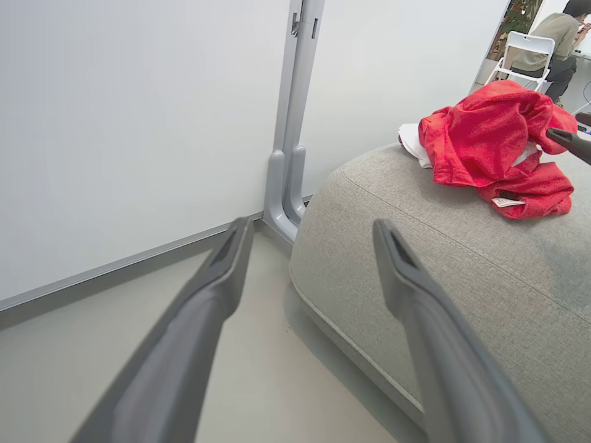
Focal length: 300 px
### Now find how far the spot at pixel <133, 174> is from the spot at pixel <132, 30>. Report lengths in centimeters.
The distance is about 21.2cm.

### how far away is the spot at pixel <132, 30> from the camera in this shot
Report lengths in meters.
Maybe 0.408m.

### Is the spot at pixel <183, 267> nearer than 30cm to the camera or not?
No.

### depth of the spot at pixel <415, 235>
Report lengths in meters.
0.351m from the camera.

